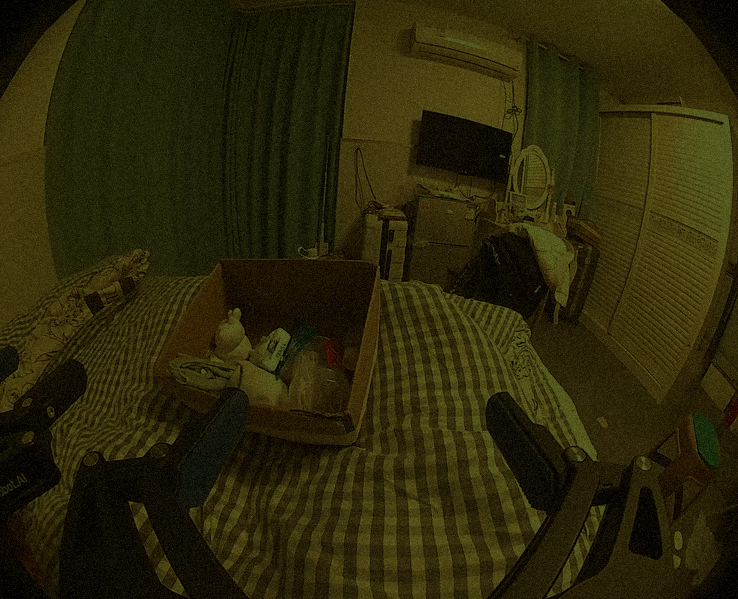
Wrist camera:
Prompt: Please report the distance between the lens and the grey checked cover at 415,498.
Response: About 19.4 cm from the camera.

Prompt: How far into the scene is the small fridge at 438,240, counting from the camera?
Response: 175.9 cm.

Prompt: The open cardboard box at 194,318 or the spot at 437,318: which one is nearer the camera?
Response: The open cardboard box at 194,318 is nearer the lens.

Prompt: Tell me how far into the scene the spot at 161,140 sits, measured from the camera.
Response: Estimated at 99.0 cm.

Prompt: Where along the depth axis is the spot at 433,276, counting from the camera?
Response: That's 186.4 cm.

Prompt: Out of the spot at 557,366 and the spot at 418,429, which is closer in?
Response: The spot at 418,429 is the nearer one.

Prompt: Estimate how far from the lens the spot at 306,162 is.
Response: The spot at 306,162 sits about 189.6 cm away.

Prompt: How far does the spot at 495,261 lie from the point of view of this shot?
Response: 109.2 cm.

